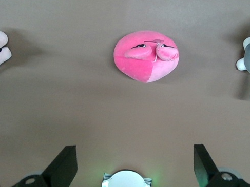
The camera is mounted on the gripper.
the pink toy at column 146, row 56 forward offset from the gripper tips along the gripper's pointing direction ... 328 millimeters
